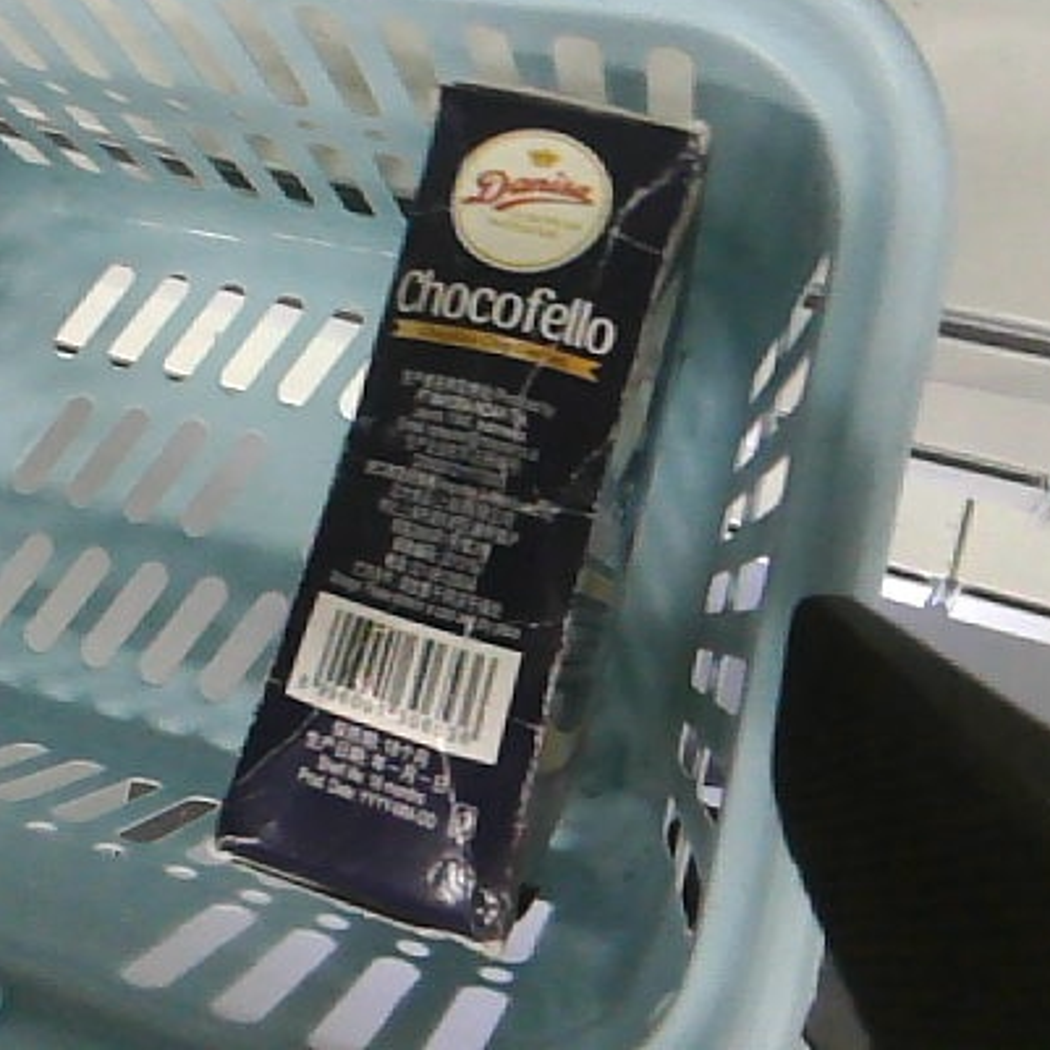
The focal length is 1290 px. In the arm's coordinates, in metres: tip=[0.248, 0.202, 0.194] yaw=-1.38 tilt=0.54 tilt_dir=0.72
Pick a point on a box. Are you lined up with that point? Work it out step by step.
Box: pixel (490, 498)
Where the gripper would land: (481, 642)
Offset right in the image ~ 0.001 m
Offset up in the image ~ 0.019 m
Image right, in the arm's axes = (cos(yaw), sin(yaw)) = (cos(-1.38), sin(-1.38)) = (0.190, -0.982)
Image up, in the arm's axes = (-sin(yaw), cos(yaw)) = (0.982, 0.190)
Move = offset right * image right + offset up * image up = 0.001 * (0.190, -0.982) + 0.019 * (0.982, 0.190) = (0.019, 0.003) m
New position = tip + move = (0.248, 0.202) + (0.019, 0.003) = (0.267, 0.205) m
Distance to move = sqrt(0.019**2 + 0.003**2) = 0.019 m
Lined up (within 0.02 m)? 0.019 < 0.02, so yes
